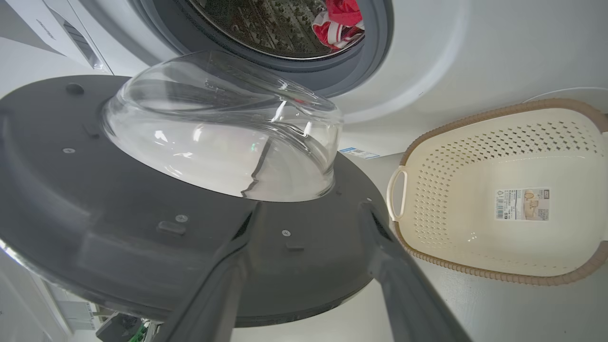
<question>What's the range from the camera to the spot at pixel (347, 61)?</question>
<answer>0.394 meters</answer>
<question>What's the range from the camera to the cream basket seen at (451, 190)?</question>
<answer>0.498 meters</answer>
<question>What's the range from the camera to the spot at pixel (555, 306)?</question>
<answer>0.319 meters</answer>
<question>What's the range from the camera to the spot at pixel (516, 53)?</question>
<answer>0.235 meters</answer>
